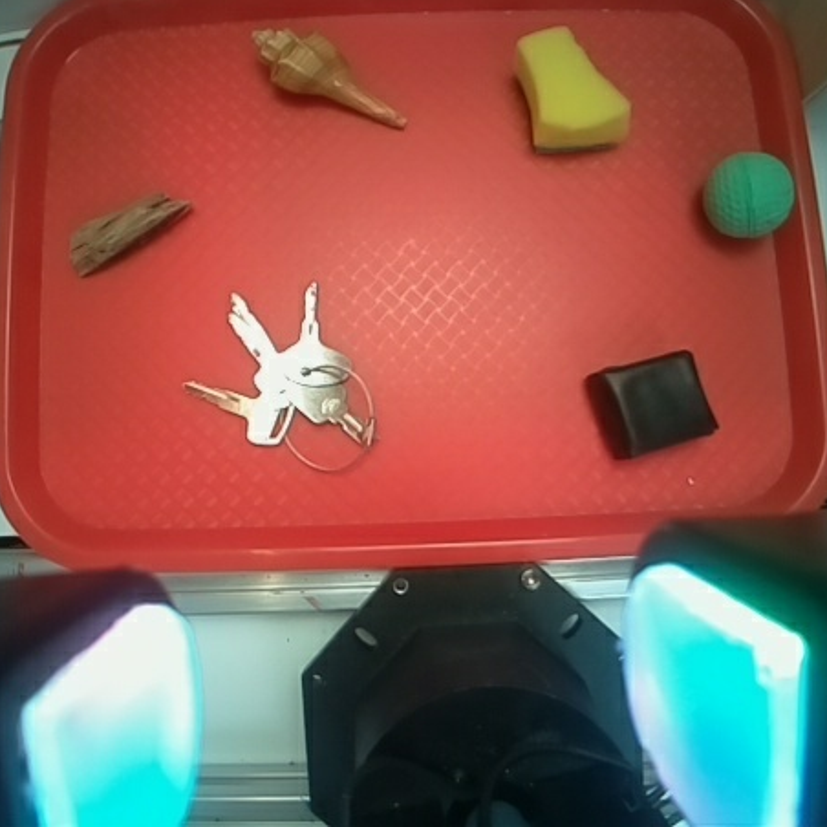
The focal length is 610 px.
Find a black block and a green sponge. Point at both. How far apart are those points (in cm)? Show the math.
Black block: at (652, 403), depth ≈ 27.1 cm
Green sponge: at (571, 92), depth ≈ 27.8 cm
Offset in the image plane ≈ 15.0 cm
Depth offset = 27.8 − 27.1 = 0.7 cm
Straight-line distance = √(offset in the image plane² + depth offset²) = √(15.0² + 0.7²) = 15.0 cm
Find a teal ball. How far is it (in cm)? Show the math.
Location: (751, 193)
Edge pixels: (703, 195), (794, 195)
Size in the image = 794 − 703 = 91 px
Physical size ≈ 4.1 cm
Distance = focal length × physical size / size in the image = 610 × 4.1 / 91 = 27.5 cm
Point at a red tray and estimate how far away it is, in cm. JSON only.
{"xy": [408, 498], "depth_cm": 29.2}
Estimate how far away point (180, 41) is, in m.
0.31
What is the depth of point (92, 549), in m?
0.28
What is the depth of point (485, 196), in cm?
30.4
